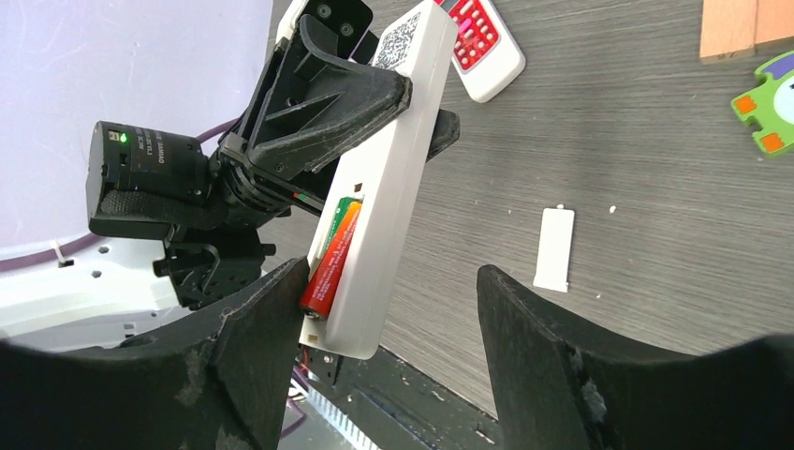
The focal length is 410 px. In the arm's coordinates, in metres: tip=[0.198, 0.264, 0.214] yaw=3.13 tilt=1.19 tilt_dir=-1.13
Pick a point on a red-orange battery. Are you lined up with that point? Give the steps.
Red-orange battery: pixel (323, 283)
Spot straight below the gripper: (390, 272)
Gap right in the picture ≈ -0.006 m
Gap up in the picture ≈ -0.003 m
Picture right, in the arm's axes = (cos(yaw), sin(yaw)) = (cos(3.13), sin(3.13)) = (-1.000, 0.012)
Picture up, in the arm's axes = (-sin(yaw), cos(yaw)) = (-0.012, -1.000)
Move = gap right * picture right + gap up * picture up = -0.006 * (-1.000, 0.012) + (-0.003) * (-0.012, -1.000) = (0.006, 0.003) m
Target = tip + move = (0.198, 0.264) + (0.006, 0.003) = (0.204, 0.267) m
Distance to move = sqrt(0.006^2 + 0.003^2) = 0.007 m
Lined up (within 0.02 m)? 0.007 < 0.02, so yes
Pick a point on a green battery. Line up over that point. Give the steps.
Green battery: pixel (345, 201)
Spot straight below the gripper: (390, 272)
Gap right in the picture ≈ -0.015 m
Gap up in the picture ≈ 0.028 m
Picture right, in the arm's axes = (cos(yaw), sin(yaw)) = (cos(3.13), sin(3.13)) = (-1.000, 0.012)
Picture up, in the arm's axes = (-sin(yaw), cos(yaw)) = (-0.012, -1.000)
Move = gap right * picture right + gap up * picture up = -0.015 * (-1.000, 0.012) + 0.028 * (-0.012, -1.000) = (0.015, -0.028) m
Target = tip + move = (0.198, 0.264) + (0.015, -0.028) = (0.213, 0.236) m
Distance to move = sqrt(0.015^2 + (-0.028)^2) = 0.032 m
Lined up before the move (within 0.02 m)? 0.032 >= 0.02, so no
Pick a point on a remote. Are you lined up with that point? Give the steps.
Remote: pixel (489, 60)
Spot straight below the gripper: (390, 272)
Gap right in the picture ≈ -0.075 m (as if seen from straight overhead; perspective puts the point's pixel right of the landing spot)
Gap up in the picture ≈ 0.177 m
Picture right, in the arm's axes = (cos(yaw), sin(yaw)) = (cos(3.13), sin(3.13)) = (-1.000, 0.012)
Picture up, in the arm's axes = (-sin(yaw), cos(yaw)) = (-0.012, -1.000)
Move = gap right * picture right + gap up * picture up = -0.075 * (-1.000, 0.012) + 0.177 * (-0.012, -1.000) = (0.073, -0.178) m
Target = tip + move = (0.198, 0.264) + (0.073, -0.178) = (0.271, 0.086) m
Distance to move = sqrt(0.073^2 + (-0.178)^2) = 0.192 m
Lined up (within 0.02 m)? 0.192 >= 0.02, so no
